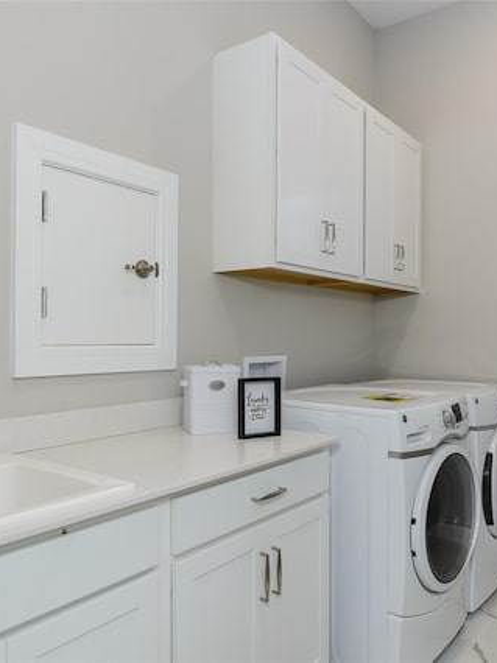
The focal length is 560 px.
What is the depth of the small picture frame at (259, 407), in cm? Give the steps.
Edges: (259, 376), (259, 438)
True span: about 19.7 cm
Apparent span = 438 - 376 = 62 px
Depth = focal length * true span / apparent span = 560 * 19.7 / 62 = 177.9 cm
